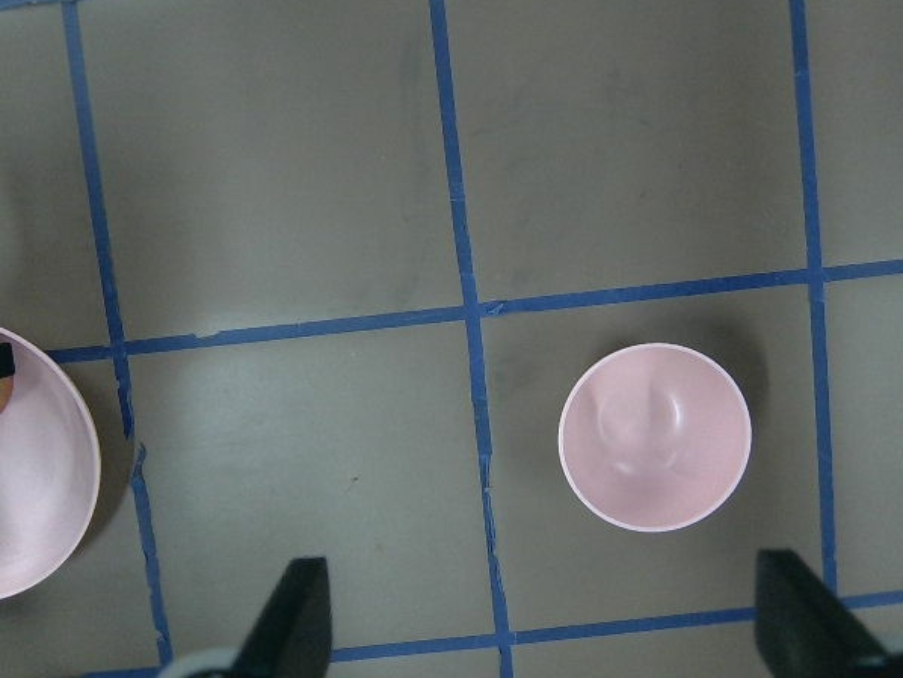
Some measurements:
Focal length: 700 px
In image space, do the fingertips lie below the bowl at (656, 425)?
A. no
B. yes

B.

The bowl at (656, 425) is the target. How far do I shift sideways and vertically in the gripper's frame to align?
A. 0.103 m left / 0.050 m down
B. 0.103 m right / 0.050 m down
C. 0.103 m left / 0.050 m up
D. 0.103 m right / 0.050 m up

B.

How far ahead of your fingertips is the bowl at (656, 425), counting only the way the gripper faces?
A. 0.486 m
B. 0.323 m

B.

